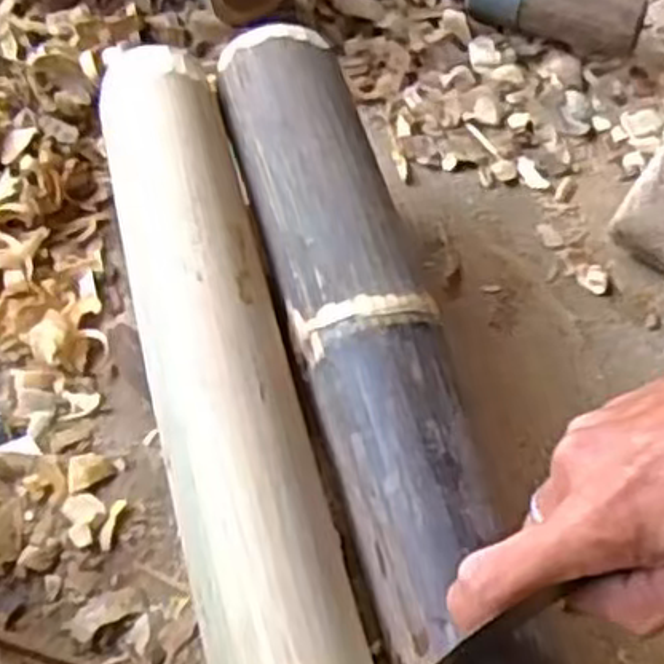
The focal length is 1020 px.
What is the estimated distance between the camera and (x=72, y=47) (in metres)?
0.562

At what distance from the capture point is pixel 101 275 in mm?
517

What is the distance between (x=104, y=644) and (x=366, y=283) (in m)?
0.184

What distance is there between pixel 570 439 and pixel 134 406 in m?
0.225

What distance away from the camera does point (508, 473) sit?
498 mm

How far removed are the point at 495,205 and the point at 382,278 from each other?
173 mm

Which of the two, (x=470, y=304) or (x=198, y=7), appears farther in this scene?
(x=198, y=7)

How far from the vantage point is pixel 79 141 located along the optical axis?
0.556m

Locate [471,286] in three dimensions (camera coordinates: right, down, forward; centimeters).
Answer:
(7.3, -2.5, 54.5)

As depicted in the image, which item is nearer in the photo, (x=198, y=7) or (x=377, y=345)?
(x=377, y=345)

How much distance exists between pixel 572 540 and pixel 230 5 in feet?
1.256

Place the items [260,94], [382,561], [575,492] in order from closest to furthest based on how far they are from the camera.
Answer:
[575,492] < [382,561] < [260,94]

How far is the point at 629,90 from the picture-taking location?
24.70 inches

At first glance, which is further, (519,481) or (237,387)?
(519,481)

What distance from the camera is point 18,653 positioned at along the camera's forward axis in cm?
42.3

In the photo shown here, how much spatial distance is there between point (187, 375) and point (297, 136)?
124mm

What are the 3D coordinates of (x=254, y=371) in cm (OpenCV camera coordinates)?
(-3.1, 1.5, 41.0)

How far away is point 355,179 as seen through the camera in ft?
1.466

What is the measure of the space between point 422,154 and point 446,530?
26.5 cm

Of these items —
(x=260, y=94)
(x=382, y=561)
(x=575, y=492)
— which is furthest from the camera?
(x=260, y=94)

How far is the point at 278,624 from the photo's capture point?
366 millimetres

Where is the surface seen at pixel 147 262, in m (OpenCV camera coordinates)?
(-0.077, -0.029, 0.421)

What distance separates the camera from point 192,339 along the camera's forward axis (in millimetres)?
408
